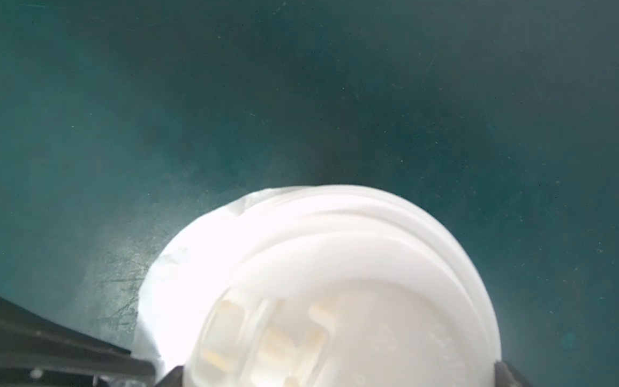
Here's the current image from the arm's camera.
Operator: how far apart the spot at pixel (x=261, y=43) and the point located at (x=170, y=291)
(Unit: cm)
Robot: ~22.1 centimeters
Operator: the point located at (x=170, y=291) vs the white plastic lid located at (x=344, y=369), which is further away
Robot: the point located at (x=170, y=291)
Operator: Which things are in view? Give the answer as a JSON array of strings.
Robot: ["round white object", "dark green surface", "black gripper parts"]
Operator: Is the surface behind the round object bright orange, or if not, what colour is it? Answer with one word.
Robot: Green
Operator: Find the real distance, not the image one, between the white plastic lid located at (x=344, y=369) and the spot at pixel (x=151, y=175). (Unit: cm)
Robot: ~24.9 centimeters
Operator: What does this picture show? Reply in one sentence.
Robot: A round white object sits at the bottom of the view against a dark green surface, with black gripper parts at the lower edges.
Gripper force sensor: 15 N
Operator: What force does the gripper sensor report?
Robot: The gripper force sensor reports 15 N.
